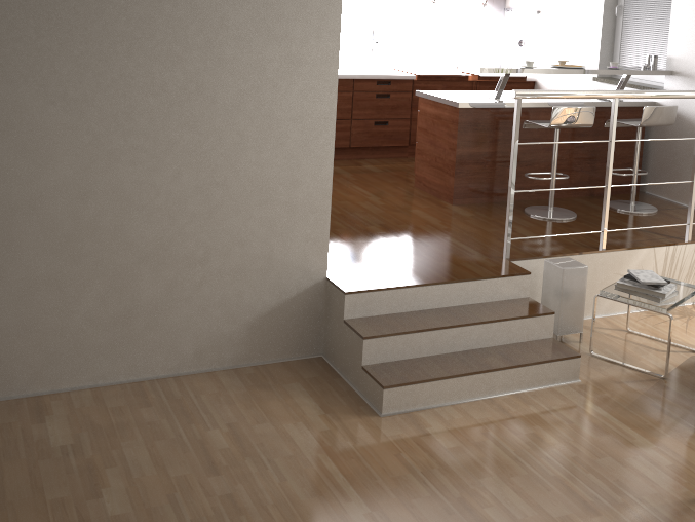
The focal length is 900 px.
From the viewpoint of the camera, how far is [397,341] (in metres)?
4.84

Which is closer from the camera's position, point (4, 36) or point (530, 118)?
point (4, 36)

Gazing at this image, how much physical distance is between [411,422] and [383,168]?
382 centimetres

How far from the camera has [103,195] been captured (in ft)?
14.7

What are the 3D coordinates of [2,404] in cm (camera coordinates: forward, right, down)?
(455, -164, 66)

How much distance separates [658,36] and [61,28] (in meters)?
5.28

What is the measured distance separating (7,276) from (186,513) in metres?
1.47

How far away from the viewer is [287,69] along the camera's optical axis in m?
4.66

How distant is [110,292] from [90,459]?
86cm

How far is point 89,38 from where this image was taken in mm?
4207

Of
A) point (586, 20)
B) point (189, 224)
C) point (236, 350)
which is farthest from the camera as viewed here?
point (586, 20)

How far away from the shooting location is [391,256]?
18.2ft

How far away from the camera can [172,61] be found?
173 inches

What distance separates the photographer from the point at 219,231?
15.7 ft

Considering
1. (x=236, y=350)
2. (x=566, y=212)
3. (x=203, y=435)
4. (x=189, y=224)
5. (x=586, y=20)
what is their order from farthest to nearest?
(x=586, y=20) > (x=566, y=212) > (x=236, y=350) > (x=189, y=224) > (x=203, y=435)

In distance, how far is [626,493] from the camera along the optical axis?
4.08 metres

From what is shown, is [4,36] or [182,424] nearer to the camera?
[4,36]

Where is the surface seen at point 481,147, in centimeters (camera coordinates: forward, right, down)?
(684, 103, -86)

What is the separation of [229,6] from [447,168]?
288cm

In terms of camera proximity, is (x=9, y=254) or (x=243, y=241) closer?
(x=9, y=254)

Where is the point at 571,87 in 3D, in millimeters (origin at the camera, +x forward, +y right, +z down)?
(8387, 2136, -1622)

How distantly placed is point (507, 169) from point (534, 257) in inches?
57.4

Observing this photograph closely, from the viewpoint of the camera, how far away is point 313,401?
4.74 meters
